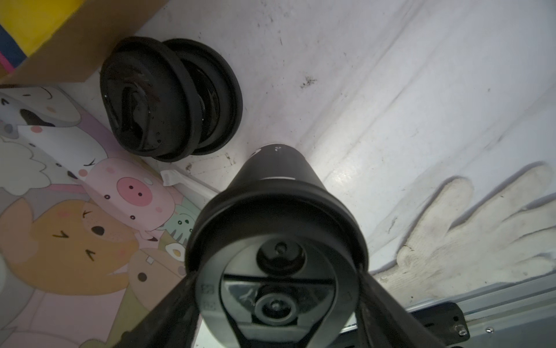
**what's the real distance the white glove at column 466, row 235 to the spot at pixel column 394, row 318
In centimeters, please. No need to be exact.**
22

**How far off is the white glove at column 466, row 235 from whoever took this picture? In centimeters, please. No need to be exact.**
21

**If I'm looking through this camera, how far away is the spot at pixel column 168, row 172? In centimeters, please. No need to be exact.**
19

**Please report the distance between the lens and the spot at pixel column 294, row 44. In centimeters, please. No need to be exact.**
15

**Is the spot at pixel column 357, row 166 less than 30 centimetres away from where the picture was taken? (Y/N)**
Y

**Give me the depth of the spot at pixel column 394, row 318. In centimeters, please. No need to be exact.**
6

